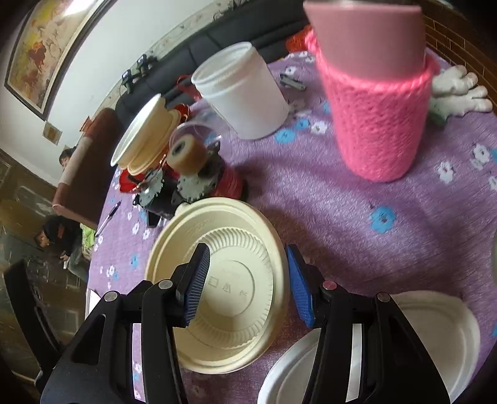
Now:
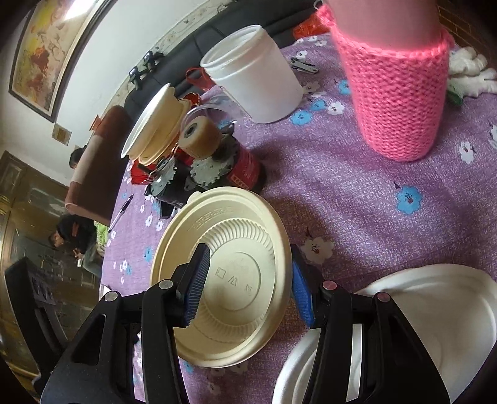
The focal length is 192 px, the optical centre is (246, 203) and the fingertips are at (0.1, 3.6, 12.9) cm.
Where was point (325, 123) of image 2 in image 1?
[307, 142]
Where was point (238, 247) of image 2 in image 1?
[231, 255]
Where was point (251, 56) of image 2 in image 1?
[240, 75]
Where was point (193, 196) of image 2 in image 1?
[184, 206]
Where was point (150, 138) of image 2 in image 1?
[139, 148]
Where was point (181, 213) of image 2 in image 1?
[175, 220]
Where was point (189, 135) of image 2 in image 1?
[177, 153]
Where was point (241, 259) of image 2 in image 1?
[234, 266]
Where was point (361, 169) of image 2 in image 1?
[338, 189]
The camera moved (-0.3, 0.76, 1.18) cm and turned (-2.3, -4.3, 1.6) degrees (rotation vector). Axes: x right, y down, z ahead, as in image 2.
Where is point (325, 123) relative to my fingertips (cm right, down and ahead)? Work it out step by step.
Match in image 1: (307, 142)
Lens distortion: too large to triangulate
Depth: about 17.9 cm
Right of the camera: about 8.5 cm
Down from the camera: about -8.5 cm
From the fingertips = (right, down, depth) - fingertips = (8.5, -8.5, 17.9) - (0.1, 3.6, 12.9) = (8.4, -12.1, 5.0) cm
Between the fingers? no
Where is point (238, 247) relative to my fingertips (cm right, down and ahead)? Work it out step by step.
Match in image 1: (231, 255)
Lens distortion: small
Without the rotation = (231, 255) rotated by (2.3, 4.3, -1.6) degrees = (247, 247)
Disparity in x = 247 - 238 = 9 px, too small to triangulate
Depth: about 16.7 cm
Right of the camera: about -0.7 cm
Down from the camera: about 4.0 cm
From the fingertips = (right, down, depth) - fingertips = (-0.7, 4.0, 16.7) - (0.1, 3.6, 12.9) = (-0.8, 0.4, 3.8) cm
Between the fingers? no
